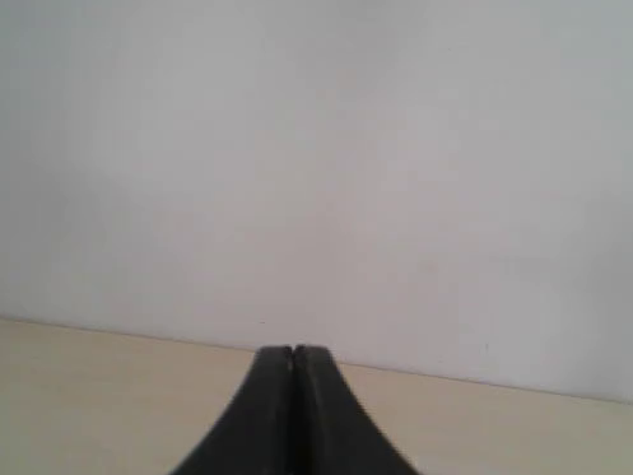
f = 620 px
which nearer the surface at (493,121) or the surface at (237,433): the surface at (237,433)
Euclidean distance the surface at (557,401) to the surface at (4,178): 0.620m
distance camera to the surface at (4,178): 0.617m
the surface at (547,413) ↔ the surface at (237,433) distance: 0.649m
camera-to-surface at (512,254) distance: 0.648m
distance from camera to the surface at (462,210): 0.630m
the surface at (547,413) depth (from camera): 0.664m
